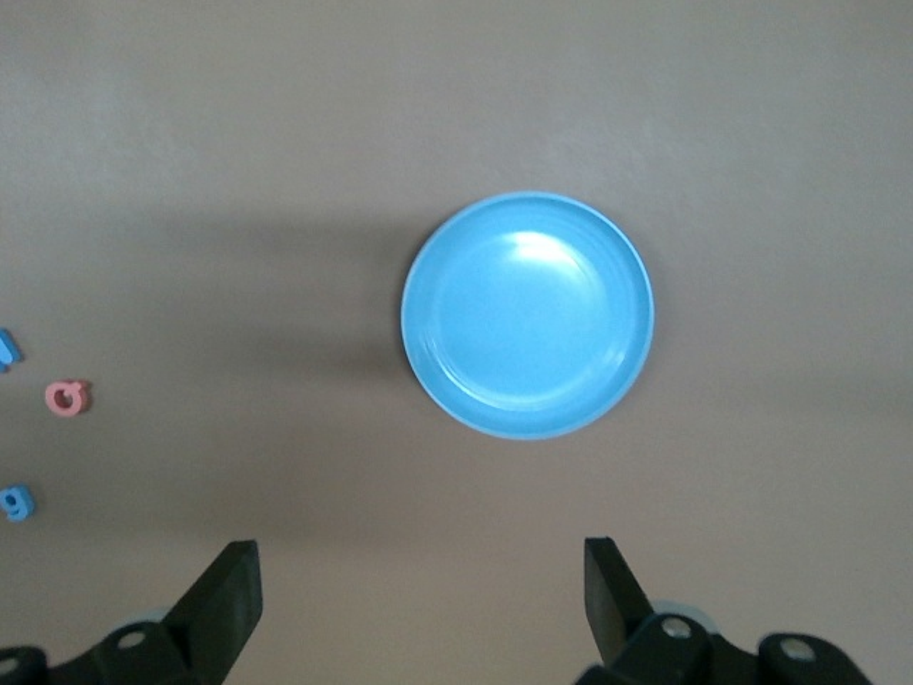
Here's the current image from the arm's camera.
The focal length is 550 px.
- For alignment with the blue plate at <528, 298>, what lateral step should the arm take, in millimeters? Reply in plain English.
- It comes to 69 millimetres to the right.
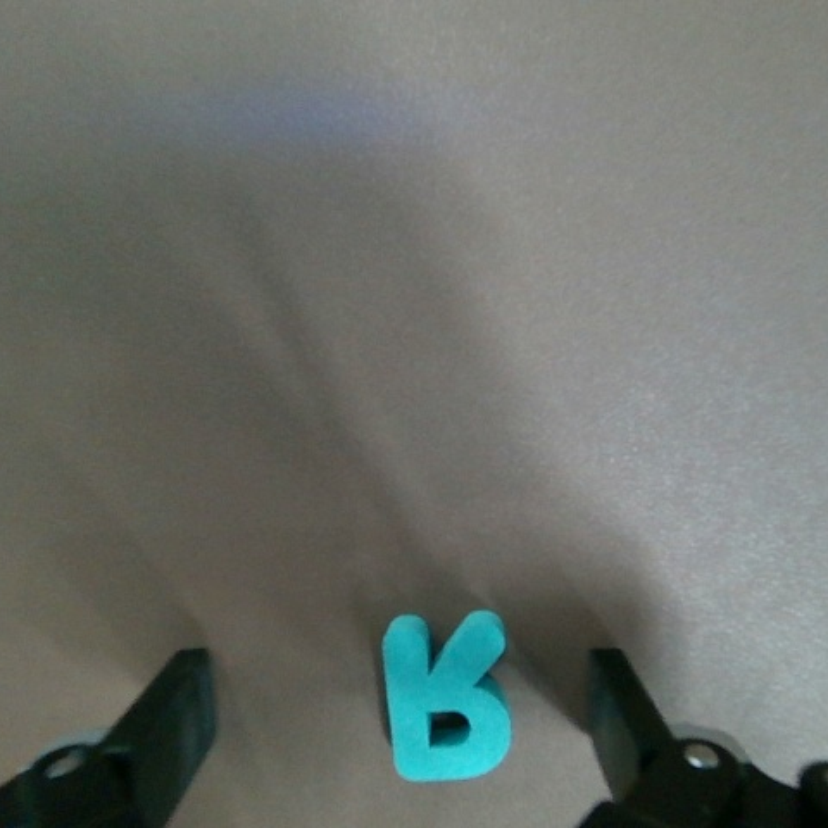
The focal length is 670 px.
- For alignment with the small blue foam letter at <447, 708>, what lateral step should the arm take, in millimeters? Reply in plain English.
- It comes to 11 millimetres to the right.
